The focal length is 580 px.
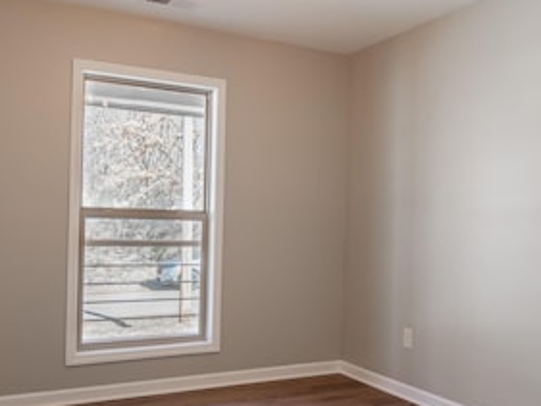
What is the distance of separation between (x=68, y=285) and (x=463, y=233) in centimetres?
257

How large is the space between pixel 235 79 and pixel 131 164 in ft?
3.29

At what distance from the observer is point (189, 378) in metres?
4.16

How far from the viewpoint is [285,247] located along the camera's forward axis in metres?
4.59

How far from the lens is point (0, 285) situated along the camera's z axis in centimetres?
360

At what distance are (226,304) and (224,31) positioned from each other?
203cm

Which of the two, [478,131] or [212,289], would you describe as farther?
[212,289]

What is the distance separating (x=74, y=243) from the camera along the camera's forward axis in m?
3.82

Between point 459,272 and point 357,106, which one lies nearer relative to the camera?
point 459,272

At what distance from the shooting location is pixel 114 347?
13.1ft

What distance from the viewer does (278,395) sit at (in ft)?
13.3

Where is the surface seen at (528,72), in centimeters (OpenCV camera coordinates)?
(146, -74, 334)

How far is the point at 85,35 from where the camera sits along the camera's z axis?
12.7ft

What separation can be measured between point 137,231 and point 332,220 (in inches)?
62.6

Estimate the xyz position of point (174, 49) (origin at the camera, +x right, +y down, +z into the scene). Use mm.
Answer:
(-685, -1088, 4176)

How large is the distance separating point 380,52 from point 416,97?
0.59 m

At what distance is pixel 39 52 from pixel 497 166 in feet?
9.62

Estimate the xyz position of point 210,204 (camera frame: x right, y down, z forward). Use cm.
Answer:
(-45, 2, 434)

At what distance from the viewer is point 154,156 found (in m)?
4.25

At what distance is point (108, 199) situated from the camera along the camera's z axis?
4.05 m
